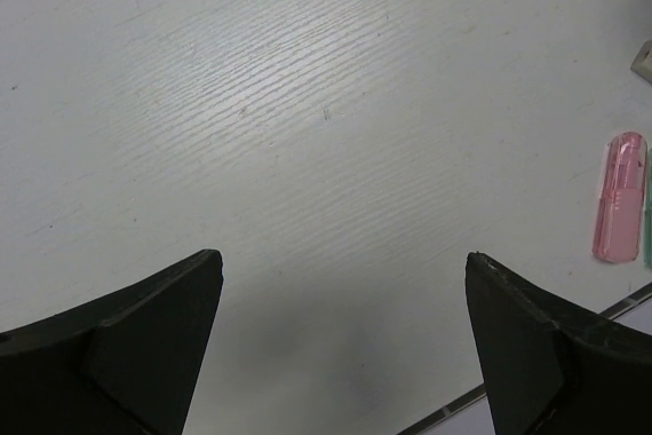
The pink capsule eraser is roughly 26 millimetres across.
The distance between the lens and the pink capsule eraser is 288 millimetres.
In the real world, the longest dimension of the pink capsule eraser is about 86 millimetres.
